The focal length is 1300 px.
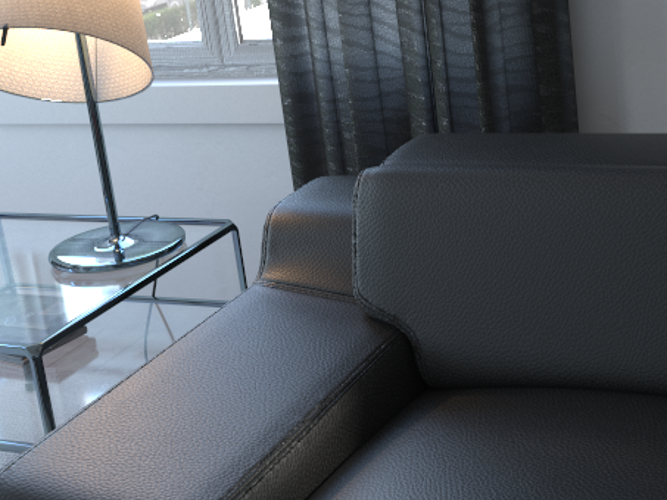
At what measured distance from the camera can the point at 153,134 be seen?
115 inches

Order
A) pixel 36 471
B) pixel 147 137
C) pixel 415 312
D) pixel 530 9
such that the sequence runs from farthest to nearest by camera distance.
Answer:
1. pixel 147 137
2. pixel 530 9
3. pixel 415 312
4. pixel 36 471

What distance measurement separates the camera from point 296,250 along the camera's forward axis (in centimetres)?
207

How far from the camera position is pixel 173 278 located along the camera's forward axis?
119 inches

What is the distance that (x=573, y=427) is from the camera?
166 cm

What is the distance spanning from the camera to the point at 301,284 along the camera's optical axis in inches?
80.2

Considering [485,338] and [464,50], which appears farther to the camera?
[464,50]

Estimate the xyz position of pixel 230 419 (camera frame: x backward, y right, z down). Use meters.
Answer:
(-1.68, -0.13, 0.21)

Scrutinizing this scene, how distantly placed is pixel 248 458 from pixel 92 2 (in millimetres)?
856

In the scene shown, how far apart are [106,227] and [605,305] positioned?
1.10 meters

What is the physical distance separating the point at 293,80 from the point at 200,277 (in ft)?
2.03

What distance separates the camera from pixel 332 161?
2.60 metres

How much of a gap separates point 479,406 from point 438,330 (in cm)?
14

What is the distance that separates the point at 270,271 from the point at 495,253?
1.36ft

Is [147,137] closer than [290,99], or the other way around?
[290,99]

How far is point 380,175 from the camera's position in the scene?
191cm

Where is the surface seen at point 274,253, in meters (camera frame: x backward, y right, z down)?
(-2.09, -0.09, 0.00)

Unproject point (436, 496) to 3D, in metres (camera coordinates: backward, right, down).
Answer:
(-1.53, 0.12, 0.28)

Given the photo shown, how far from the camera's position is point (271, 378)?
1.78 m

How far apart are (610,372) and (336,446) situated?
379 mm

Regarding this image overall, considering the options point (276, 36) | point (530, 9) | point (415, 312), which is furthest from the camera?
point (276, 36)

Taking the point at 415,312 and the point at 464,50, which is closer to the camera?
the point at 415,312

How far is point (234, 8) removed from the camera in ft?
9.02
